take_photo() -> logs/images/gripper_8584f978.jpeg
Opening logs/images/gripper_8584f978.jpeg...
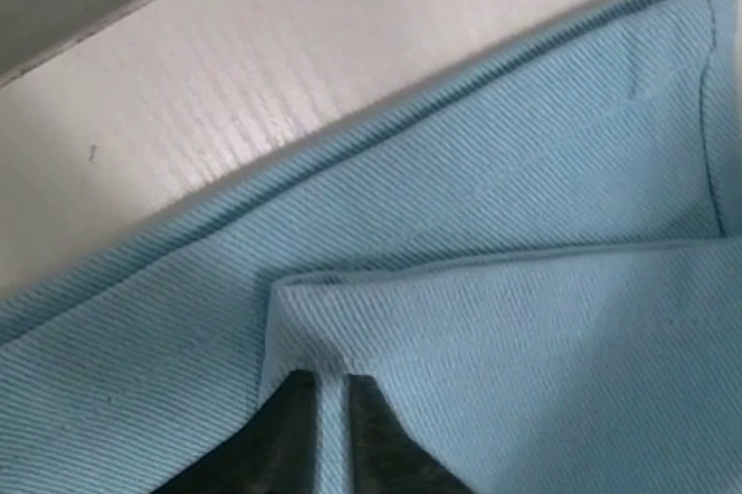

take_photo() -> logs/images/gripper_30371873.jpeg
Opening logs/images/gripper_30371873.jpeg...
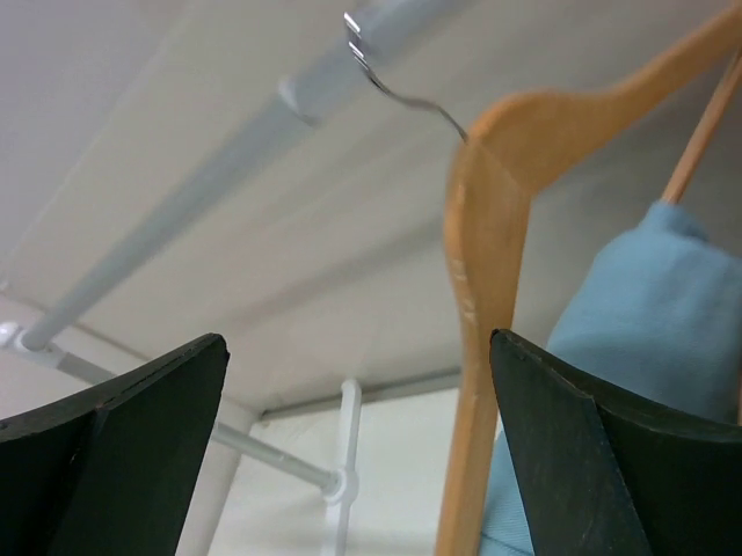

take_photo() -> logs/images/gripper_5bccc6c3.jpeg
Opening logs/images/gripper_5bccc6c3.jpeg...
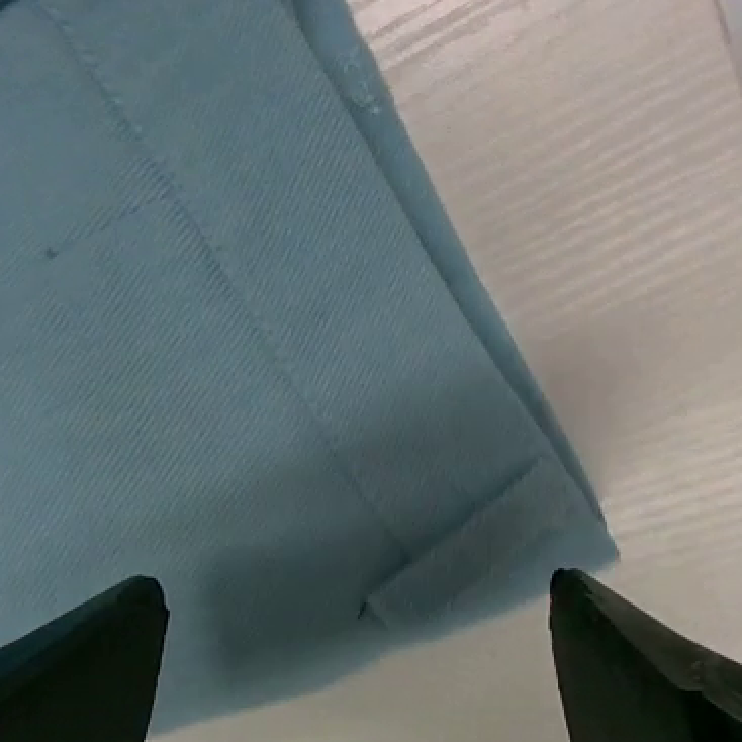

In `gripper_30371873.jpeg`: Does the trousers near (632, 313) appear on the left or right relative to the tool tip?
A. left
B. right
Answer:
B.
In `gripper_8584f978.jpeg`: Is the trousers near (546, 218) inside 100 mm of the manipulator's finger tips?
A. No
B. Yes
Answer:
B.
